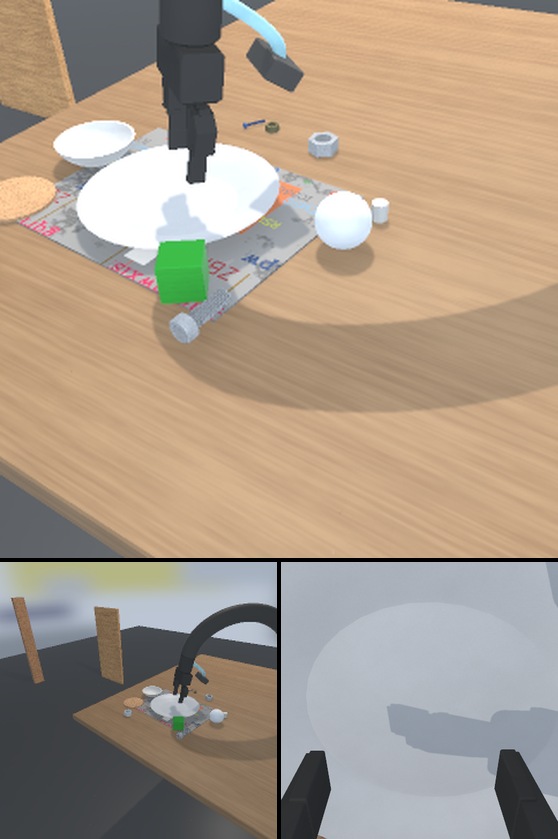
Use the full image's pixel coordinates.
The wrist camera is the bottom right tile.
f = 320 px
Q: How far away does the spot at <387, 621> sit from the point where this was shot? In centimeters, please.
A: roughly 13.2 centimeters
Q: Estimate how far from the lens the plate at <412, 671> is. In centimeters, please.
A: roughly 14.7 centimeters
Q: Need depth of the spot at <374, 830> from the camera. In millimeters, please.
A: roughly 211 millimeters
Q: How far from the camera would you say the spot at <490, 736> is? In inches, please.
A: roughly 6.7 inches
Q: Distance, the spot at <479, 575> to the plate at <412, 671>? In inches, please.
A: roughly 2.0 inches
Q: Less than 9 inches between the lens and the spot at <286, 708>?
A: yes
